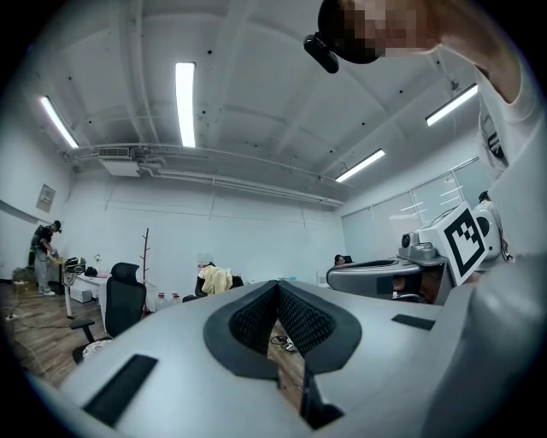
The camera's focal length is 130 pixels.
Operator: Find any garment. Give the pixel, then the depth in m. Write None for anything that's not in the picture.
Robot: column 214, row 280, 0.64 metres
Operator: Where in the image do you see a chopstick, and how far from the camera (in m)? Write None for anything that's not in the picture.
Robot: None
